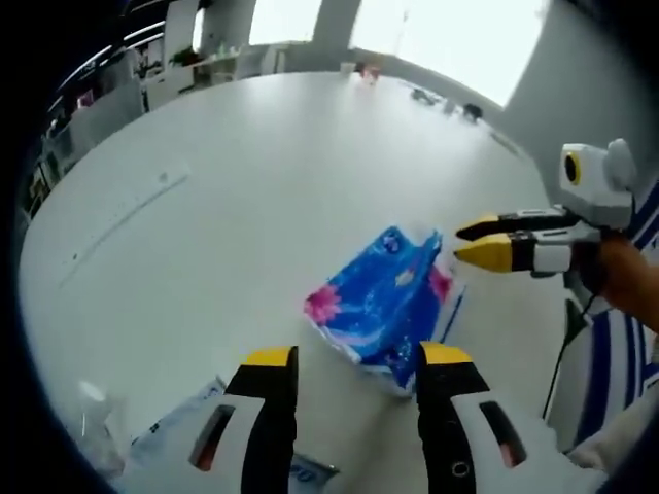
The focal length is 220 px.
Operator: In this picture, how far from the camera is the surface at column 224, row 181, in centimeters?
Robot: 23.2 centimeters.
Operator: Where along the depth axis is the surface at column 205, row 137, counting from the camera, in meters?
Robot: 0.288 meters from the camera.
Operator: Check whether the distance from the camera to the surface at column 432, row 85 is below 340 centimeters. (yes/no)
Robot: Yes.
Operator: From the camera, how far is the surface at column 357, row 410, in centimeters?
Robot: About 13.1 centimeters.
